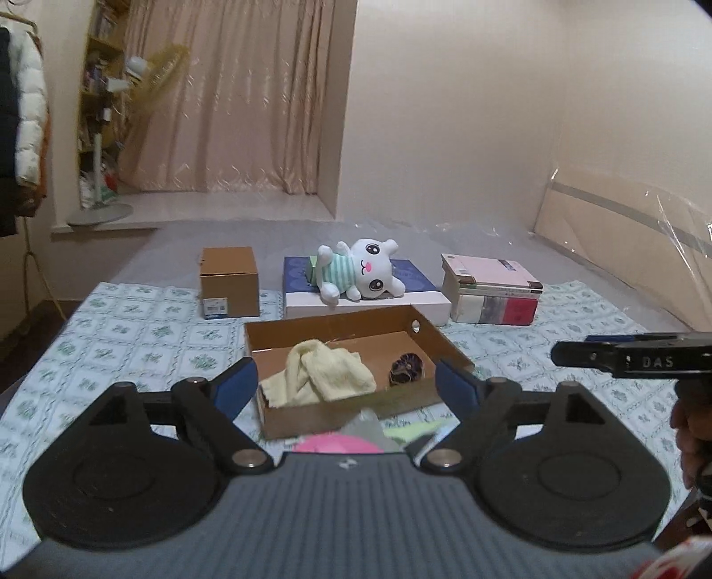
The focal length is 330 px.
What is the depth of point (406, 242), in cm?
126.8
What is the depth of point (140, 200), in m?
1.696
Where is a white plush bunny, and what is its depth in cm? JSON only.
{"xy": [360, 276], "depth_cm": 65.8}
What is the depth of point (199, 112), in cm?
177.6
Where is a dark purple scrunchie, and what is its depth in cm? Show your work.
Pixel: (407, 367)
Edges: (389, 372), (423, 364)
Span in pixels = √((423 − 389)² + (372 − 364)²) = 35 px
Physical span ≈ 5.8 cm
Depth = focal length × physical span ÷ span in pixels = 330 × 5.8 ÷ 35 = 54.7 cm
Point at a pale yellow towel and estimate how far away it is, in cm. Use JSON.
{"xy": [321, 374], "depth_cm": 45.8}
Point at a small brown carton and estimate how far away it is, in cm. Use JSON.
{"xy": [229, 280], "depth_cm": 63.8}
